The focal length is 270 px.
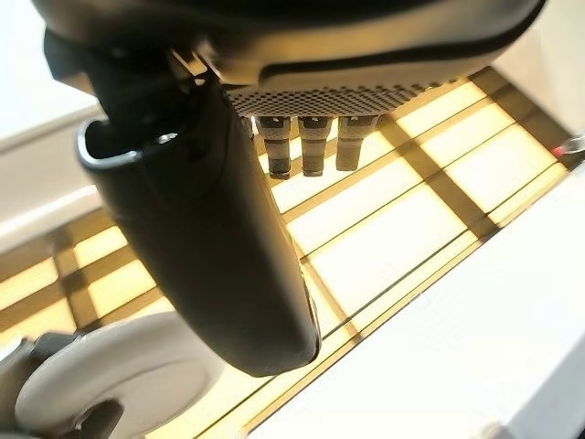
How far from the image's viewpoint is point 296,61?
2.03 inches

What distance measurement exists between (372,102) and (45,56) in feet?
0.226

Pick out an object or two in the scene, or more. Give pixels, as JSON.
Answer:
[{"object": "plate", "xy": [110, 383]}]

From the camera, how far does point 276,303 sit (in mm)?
73

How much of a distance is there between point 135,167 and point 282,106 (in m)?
0.045

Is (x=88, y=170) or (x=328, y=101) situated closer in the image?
(x=88, y=170)

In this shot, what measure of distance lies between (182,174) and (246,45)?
2.5cm

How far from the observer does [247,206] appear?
0.196ft

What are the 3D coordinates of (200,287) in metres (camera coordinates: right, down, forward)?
(-0.022, 0.014, 0.065)

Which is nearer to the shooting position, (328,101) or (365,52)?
(365,52)

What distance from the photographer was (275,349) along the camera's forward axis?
83mm

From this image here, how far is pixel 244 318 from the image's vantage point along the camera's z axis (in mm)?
73

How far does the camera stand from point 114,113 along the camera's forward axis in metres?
0.049

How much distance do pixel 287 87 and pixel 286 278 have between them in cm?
4.6

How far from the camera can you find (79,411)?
0.232 metres

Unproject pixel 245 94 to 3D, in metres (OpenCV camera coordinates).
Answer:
(-0.011, -0.033, 0.067)

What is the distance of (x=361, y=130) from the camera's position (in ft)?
0.405
